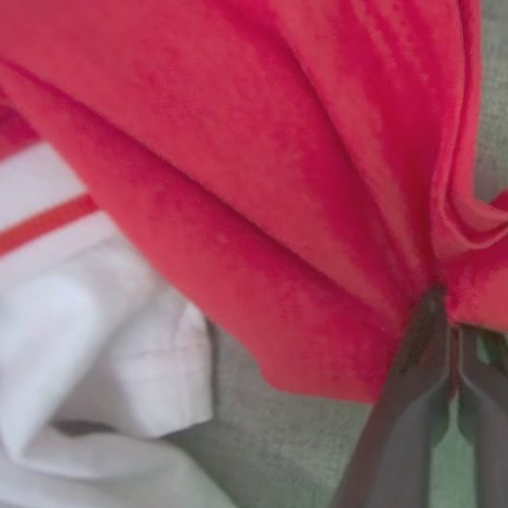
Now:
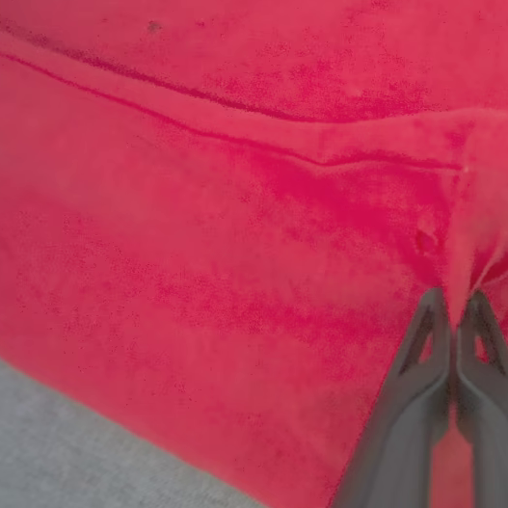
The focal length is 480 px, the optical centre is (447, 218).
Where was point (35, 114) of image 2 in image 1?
out of view
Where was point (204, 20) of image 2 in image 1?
out of view
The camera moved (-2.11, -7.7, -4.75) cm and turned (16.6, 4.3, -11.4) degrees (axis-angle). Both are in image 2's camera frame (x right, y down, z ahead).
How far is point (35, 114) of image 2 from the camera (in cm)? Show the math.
Same point in image 1: out of view, so can't triangulate
Depth ~ 14.2 cm
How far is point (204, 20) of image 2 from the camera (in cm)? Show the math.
Same point in image 1: out of view, so can't triangulate
Depth ~ 15.1 cm
